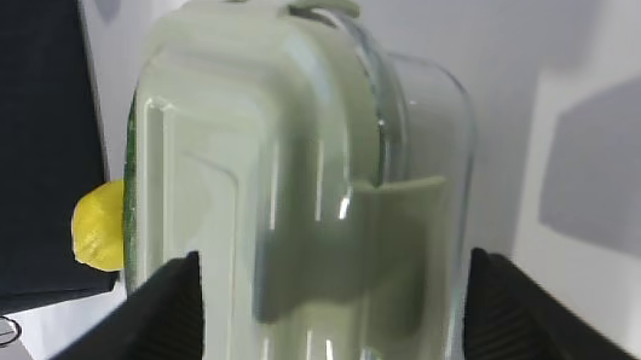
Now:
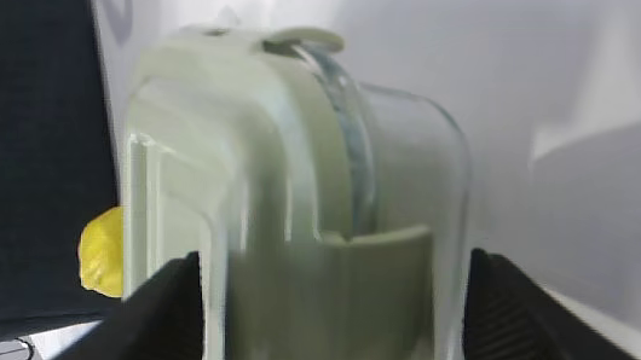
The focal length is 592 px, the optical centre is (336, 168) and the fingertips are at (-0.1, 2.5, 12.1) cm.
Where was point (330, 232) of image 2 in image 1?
[360, 180]
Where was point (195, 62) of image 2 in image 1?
[217, 28]
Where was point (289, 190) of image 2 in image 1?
[321, 144]
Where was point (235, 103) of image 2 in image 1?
[263, 65]
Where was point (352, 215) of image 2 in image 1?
[380, 165]
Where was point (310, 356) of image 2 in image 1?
[339, 291]
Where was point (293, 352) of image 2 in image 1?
[322, 289]
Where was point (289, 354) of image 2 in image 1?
[319, 291]
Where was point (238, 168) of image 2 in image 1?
[269, 126]
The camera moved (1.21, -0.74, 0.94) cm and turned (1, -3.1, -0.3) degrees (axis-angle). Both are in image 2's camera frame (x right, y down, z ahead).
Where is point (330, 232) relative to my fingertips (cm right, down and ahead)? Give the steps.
Match in image 1: (360, 180)
Lens distortion: small
Corrected for the turn = (360, 180) rotated by (-1, 3.1, 0.3) degrees = (392, 191)
Parallax in x = 392 − 330 = 62 px
Pixels from centre = 392 − 336 = 56 px
Depth = (focal length × move right − pixels from centre × move ahead) ÷ parallax = (592 × 1.21 − 56 × 0.94) ÷ 62 = (716.32 − 52.64) ÷ 62 = 663.68 ÷ 62 = 10.7 cm
Right of the camera = (x − centre x) × depth ÷ focal length = (330 − 336) × 10.7 ÷ 592 = -0.1 cm
Down from the camera = (y − centre y) × depth ÷ focal length = (232 − 168) × 10.7 ÷ 592 = 1.2 cm
From the fingertips = (right, down, depth) − fingertips = (-0.1, 1.2, 10.7) − (-0.1, 2.5, 12.1) = (0.0, -1.3, -1.4) cm
Would the fingertips close on that exact spot? no
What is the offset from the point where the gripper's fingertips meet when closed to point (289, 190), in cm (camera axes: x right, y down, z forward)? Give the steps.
Match in image 1: (321, 144)
Lens distortion: small
Corrected for the turn = (321, 144) rotated by (-1, 3.1, 0.3) degrees = (353, 154)
Parallax in x = 353 − 289 = 64 px
Pixels from centre = 353 − 336 = 17 px
Depth = (focal length × move right − pixels from centre × move ahead) ÷ parallax = (592 × 1.21 − 17 × 0.94) ÷ 64 = (716.32 − 15.98) ÷ 64 = 700.34 ÷ 64 = 10.9 cm
Right of the camera = (x − centre x) × depth ÷ focal length = (289 − 336) × 10.9 ÷ 592 = -0.9 cm
Down from the camera = (y − centre y) × depth ÷ focal length = (190 − 168) × 10.9 ÷ 592 = 0.4 cm
From the fingertips = (right, down, depth) − fingertips = (-0.9, 0.4, 10.9) − (-0.1, 2.5, 12.1) = (-0.8, -2.1, -1.2) cm
Would the fingertips close on that exact spot? no
